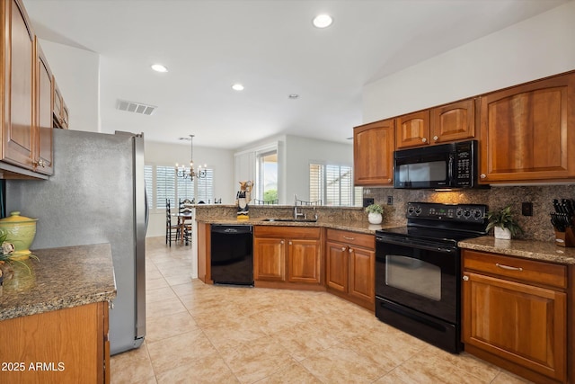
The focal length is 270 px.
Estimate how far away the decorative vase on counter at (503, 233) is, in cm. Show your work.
Endpoints: (493, 233), (511, 233)
Physical size ≈ 14.6 cm
Size in pixels = 511 - 493 = 18 px
Distance = focal length × physical size / size in pixels = 270 × 14.6 / 18 = 219.0 cm
